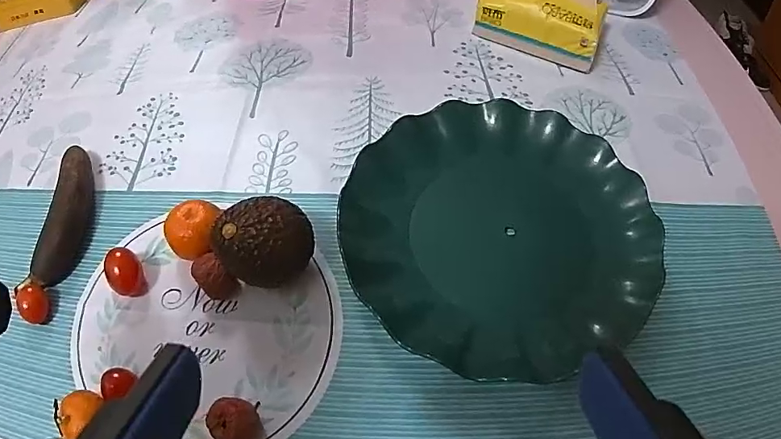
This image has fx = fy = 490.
Holding which one near the lens would still let the robot see more of the scene, the dark avocado at pixel [264, 242] or the dark green wavy plate at pixel [497, 234]?
the dark avocado
Suppose the dark avocado at pixel [264, 242] and the dark green wavy plate at pixel [497, 234] traded containers that were each made to measure. Which would end up with spare room, the dark avocado at pixel [264, 242] or the dark green wavy plate at pixel [497, 234]?
the dark avocado
